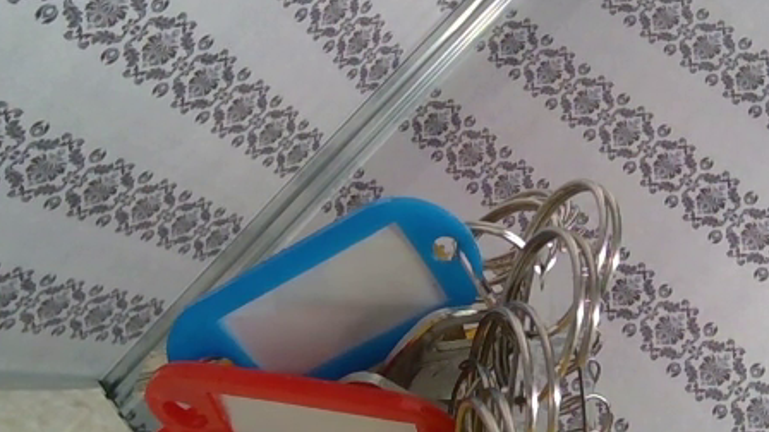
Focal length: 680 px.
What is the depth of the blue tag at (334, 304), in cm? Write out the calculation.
True span ~ 4.4 cm
Opposite edges: (232, 361), (467, 230)
Span in the image = sqrt((467 - 232)**2 + (361 - 230)**2) = 269 px
Depth = focal length * true span / span in the image = 680 * 4.4 / 269 = 11.1 cm
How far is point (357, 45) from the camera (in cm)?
72.7
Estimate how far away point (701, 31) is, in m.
0.761
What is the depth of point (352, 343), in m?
0.109
